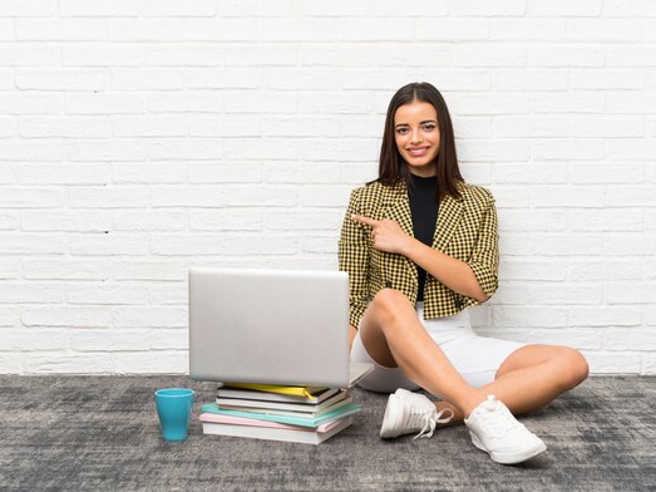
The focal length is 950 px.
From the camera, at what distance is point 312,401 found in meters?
2.36

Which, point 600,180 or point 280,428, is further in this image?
point 600,180

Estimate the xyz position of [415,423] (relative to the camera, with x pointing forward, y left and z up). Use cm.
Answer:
(243, -23, -45)

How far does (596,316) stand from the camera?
329cm

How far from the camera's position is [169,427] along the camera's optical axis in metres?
2.38

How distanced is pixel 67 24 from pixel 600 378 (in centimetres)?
217

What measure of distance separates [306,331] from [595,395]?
3.71 ft

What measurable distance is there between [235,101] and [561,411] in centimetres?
146

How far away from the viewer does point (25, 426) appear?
257 cm

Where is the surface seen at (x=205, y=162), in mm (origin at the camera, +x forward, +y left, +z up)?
(3231, 419, 284)

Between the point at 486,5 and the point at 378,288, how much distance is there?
1.03 meters

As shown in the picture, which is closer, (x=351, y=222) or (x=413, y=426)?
(x=413, y=426)

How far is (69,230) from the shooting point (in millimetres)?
3263

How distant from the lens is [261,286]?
7.60ft

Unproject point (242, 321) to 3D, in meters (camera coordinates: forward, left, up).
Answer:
(2.34, 0.21, -0.19)

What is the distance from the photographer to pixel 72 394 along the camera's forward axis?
2.98 m

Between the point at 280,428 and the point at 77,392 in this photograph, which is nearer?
the point at 280,428

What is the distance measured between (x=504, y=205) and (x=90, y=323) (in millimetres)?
1481

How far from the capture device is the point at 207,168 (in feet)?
10.6

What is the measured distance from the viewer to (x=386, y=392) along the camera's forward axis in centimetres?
301

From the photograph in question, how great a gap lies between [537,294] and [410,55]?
922mm
